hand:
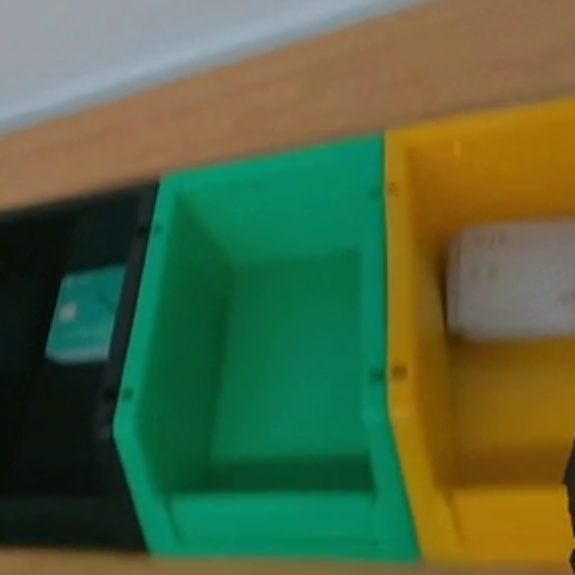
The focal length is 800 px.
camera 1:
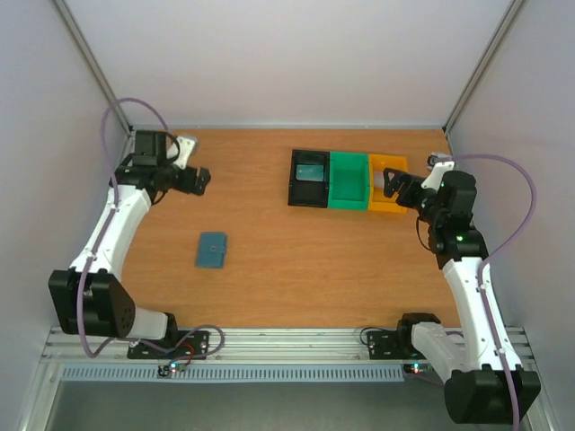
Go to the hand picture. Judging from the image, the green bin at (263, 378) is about eighteen centimetres long.
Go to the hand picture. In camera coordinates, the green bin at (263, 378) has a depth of forty-one centimetres.
